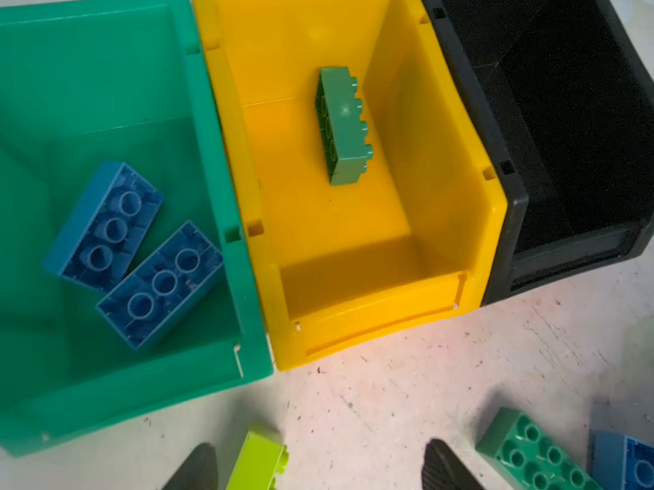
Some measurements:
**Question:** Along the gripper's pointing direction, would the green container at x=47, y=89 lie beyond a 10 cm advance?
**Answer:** Yes

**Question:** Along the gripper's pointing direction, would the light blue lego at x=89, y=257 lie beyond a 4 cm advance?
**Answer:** Yes

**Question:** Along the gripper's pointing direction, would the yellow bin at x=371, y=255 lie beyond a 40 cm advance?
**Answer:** No

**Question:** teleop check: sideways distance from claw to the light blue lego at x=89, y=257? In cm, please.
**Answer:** Around 11.7 cm to the left.

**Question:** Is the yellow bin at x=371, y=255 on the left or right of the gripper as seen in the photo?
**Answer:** From what I can see, right.

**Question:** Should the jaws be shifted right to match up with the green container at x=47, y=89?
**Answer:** No

